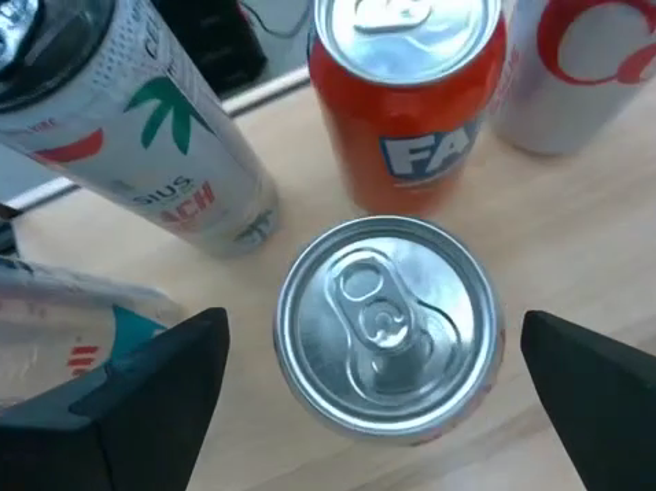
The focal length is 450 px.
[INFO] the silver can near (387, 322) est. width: 5 cm
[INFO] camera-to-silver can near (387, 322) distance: 11 cm
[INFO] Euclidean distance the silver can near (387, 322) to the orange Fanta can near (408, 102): 6 cm
